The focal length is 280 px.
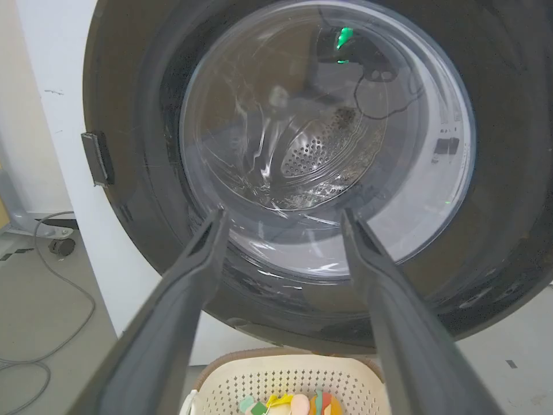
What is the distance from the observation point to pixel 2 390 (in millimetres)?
538

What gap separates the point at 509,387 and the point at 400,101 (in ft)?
2.11

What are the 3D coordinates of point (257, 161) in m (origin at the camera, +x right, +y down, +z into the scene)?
(-0.028, -0.066, 0.401)

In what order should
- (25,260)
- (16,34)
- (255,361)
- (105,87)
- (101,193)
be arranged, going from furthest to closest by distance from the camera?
(25,260) > (16,34) > (255,361) > (101,193) > (105,87)

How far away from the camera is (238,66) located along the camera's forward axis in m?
0.33

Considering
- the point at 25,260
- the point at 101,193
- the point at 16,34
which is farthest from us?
the point at 25,260

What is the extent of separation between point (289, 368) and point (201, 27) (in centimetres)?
50.2

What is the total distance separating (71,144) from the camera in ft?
1.09

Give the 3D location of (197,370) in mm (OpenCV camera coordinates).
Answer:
(-157, 322, 564)

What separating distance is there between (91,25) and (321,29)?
9.08 inches

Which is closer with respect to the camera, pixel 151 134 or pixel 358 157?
pixel 151 134

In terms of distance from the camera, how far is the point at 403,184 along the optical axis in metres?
0.41

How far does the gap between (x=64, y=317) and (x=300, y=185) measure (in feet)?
2.23

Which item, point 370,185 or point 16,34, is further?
point 16,34

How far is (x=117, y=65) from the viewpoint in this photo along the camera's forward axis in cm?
27.4

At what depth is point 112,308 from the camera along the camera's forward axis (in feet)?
1.55

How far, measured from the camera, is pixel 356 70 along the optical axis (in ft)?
1.11

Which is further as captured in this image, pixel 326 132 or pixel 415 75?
pixel 326 132

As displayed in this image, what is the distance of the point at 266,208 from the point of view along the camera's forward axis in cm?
43.0

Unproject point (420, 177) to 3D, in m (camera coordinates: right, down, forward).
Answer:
(0.209, -0.044, 0.398)

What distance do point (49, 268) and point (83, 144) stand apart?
0.74 meters

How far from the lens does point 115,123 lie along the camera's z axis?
0.988 feet

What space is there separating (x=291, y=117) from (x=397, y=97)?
5.55 inches
